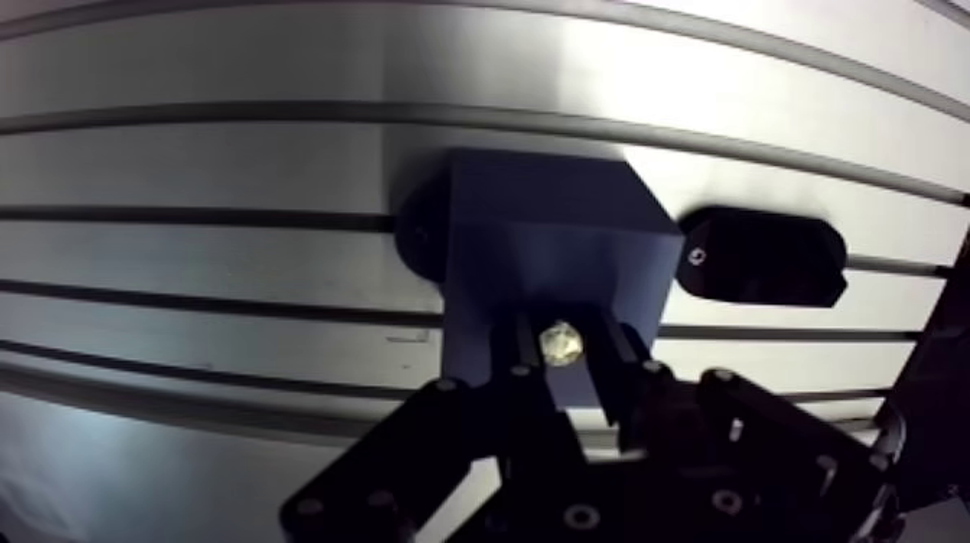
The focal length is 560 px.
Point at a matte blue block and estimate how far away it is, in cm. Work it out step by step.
Position in the image: (563, 233)
Edge pixels: (448, 266), (673, 274)
Size in the image = √((673 − 448)² + (274 − 266)²) = 225 px
Physical size ≈ 7.3 cm
Distance from the camera = focal length × physical size / size in the image = 560 × 7.3 / 225 = 18.2 cm
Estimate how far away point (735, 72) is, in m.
0.204
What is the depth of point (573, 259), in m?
0.170
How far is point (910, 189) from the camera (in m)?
0.234
